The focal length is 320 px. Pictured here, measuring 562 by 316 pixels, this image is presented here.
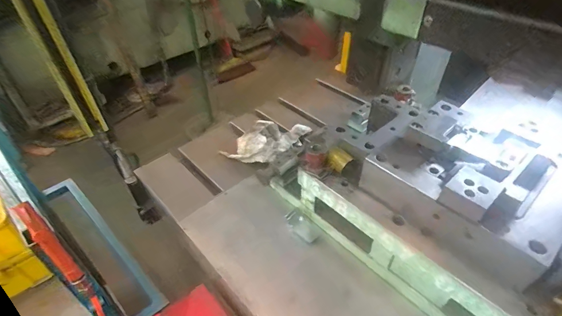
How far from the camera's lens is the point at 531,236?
1.451 feet

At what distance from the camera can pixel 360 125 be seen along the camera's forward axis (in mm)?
869

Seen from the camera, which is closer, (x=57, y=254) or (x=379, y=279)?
(x=57, y=254)

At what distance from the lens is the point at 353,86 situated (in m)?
1.15

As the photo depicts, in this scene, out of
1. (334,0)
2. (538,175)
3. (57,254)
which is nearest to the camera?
(334,0)

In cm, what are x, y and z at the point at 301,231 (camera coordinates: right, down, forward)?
(4.4, 15.6, 67.5)

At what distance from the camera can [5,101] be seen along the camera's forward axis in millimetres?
1999

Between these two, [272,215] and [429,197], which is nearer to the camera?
[429,197]

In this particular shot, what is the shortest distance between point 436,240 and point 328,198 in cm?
20.0

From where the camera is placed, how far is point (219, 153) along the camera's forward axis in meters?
0.86

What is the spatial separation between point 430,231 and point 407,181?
8.6 cm

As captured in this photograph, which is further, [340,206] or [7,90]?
[7,90]

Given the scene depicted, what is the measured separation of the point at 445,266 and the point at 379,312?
134 mm

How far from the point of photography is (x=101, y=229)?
1082 millimetres

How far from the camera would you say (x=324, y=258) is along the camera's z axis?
2.070ft

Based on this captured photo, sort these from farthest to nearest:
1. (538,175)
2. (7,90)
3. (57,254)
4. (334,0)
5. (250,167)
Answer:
1. (7,90)
2. (250,167)
3. (538,175)
4. (57,254)
5. (334,0)

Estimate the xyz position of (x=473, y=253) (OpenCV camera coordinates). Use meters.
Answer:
(0.286, 0.142, 0.482)

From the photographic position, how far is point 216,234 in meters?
0.68

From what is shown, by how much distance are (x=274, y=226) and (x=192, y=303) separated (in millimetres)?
220

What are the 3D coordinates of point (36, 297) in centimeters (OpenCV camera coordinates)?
(-62.4, 35.8, 80.6)

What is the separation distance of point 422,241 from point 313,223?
22.0 centimetres

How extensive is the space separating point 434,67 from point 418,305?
0.80m

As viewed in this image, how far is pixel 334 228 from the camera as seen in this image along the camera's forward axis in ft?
2.17
